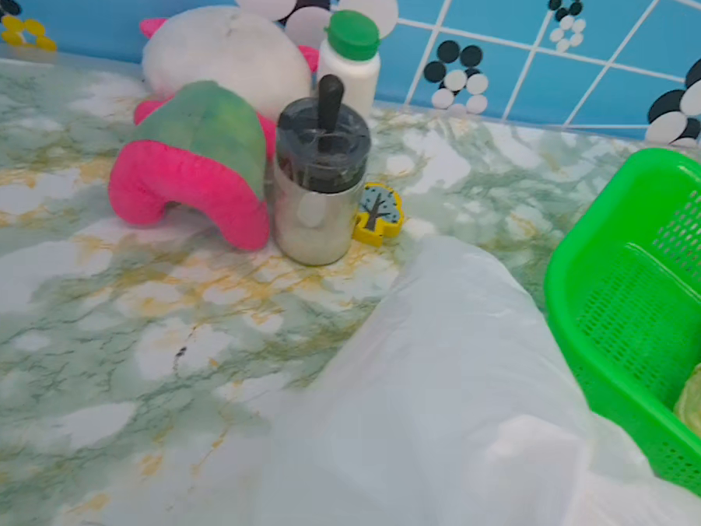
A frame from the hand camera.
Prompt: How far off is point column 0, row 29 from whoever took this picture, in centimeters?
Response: 53.9

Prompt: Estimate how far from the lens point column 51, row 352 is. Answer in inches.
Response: 15.1

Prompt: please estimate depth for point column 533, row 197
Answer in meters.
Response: 0.534

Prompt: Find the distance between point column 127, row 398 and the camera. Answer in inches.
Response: 14.7

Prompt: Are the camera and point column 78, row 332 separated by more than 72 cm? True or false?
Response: False

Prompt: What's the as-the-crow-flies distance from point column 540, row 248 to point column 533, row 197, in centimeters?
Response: 6.2

